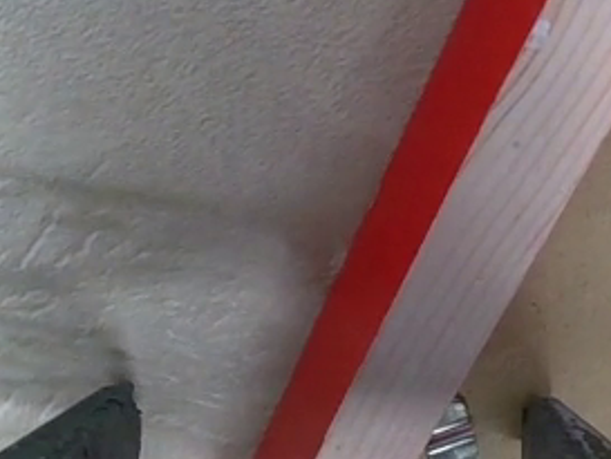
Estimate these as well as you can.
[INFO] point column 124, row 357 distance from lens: 146 millimeters
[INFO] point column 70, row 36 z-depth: 116 millimeters
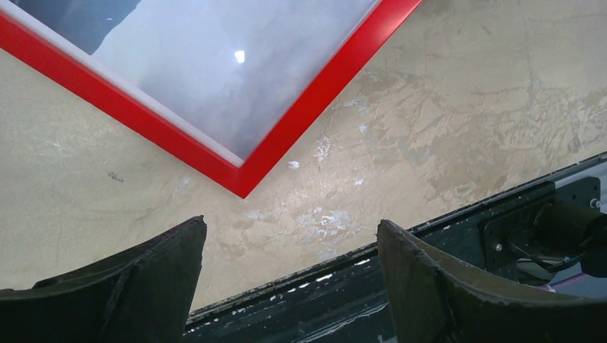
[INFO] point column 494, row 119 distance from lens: 349 millimeters
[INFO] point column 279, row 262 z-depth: 303 millimeters
